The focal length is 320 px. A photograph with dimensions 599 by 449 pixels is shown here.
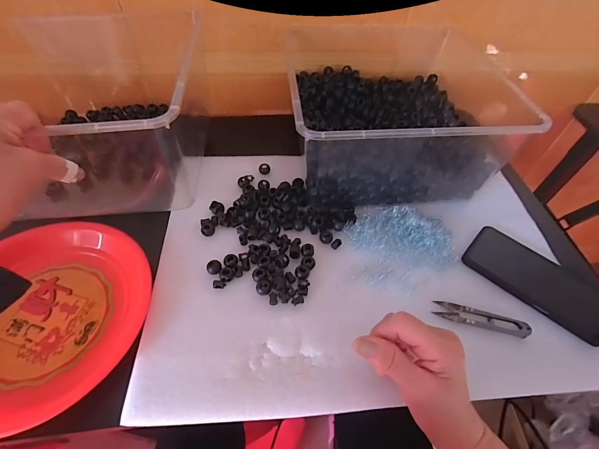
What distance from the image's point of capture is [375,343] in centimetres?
28.1

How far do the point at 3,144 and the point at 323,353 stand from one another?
0.343 meters

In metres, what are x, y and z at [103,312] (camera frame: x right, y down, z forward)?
(-0.225, 0.100, 0.369)

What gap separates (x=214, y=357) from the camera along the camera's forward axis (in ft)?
1.108

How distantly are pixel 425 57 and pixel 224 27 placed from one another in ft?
1.143

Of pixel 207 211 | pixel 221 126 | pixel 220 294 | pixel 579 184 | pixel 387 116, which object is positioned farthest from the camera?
pixel 579 184

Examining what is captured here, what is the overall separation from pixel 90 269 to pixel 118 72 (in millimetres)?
354

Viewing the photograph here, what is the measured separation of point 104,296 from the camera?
0.379 metres

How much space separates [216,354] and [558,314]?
391 millimetres

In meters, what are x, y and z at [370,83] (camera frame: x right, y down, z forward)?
(0.129, -0.256, 0.585)

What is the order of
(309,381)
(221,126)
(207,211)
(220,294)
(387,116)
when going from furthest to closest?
(221,126) > (387,116) > (207,211) > (220,294) > (309,381)

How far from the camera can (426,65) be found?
1.888ft

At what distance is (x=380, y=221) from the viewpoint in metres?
0.444

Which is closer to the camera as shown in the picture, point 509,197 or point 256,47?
point 509,197

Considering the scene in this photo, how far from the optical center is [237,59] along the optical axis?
1.823 feet

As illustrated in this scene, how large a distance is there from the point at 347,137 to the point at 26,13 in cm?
52.3

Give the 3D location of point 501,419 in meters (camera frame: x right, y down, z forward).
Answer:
(0.286, 0.276, 0.457)

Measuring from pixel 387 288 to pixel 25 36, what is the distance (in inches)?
25.76

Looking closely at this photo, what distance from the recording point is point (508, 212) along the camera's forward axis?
46.7cm

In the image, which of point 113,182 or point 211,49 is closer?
point 113,182

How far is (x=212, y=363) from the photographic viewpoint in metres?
0.335

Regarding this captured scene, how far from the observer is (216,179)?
473 millimetres

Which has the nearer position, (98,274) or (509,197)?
(98,274)
